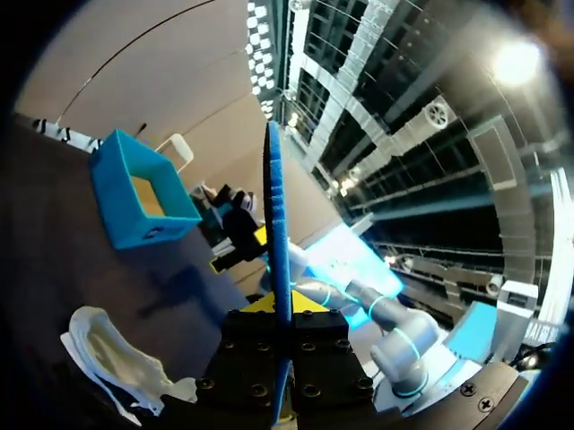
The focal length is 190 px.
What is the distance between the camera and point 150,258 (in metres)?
0.442

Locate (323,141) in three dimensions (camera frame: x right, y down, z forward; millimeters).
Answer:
(1174, -2408, 5453)

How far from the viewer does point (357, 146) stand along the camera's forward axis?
4.661 meters

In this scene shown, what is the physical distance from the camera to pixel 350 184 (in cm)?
587.4

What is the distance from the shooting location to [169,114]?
1582 mm

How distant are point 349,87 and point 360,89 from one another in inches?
10.83

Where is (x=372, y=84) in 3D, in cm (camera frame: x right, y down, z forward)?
(180.2, -279.2, 287.4)

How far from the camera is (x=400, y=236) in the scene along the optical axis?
516.3 cm

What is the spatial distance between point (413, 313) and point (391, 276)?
1.431m

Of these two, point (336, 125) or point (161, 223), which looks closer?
point (161, 223)

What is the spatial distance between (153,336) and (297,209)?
89.20 inches

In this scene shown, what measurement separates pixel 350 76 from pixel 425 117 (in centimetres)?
174.1

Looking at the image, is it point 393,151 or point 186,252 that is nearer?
point 186,252

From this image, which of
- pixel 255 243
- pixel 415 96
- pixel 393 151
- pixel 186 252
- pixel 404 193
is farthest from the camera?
pixel 404 193

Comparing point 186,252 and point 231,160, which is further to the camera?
point 231,160

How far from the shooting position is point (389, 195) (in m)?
4.760

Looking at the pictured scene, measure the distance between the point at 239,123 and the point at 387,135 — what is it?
9.656ft

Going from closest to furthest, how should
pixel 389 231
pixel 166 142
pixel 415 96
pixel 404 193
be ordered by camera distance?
pixel 166 142, pixel 415 96, pixel 404 193, pixel 389 231

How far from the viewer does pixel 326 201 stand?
8.038ft

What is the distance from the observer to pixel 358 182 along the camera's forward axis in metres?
5.419

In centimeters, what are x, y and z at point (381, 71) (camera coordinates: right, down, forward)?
(184.7, -285.4, 244.4)

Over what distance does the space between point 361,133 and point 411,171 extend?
1565 mm

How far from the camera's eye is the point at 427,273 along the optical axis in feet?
14.710
